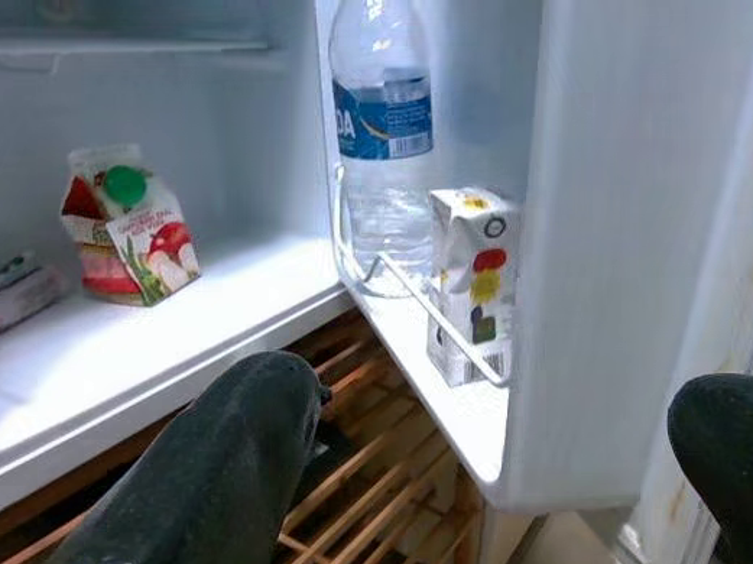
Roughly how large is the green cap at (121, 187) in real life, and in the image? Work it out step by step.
Physical size: about 2.9 cm
Edge pixels: (111, 198), (139, 170)
Apparent size = sqrt((139 - 111)^2 + (198 - 170)^2) = 40 px
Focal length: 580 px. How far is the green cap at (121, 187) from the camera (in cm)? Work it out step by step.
Distance = focal length * physical size / apparent size = 580 * 2.9 / 40 = 42.0 cm
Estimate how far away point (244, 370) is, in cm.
8.6
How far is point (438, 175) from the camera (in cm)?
43.0
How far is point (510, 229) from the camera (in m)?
0.294
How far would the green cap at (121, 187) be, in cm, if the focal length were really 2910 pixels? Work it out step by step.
Distance = focal length * physical size / apparent size = 2910 * 2.9 / 40 = 211.0 cm
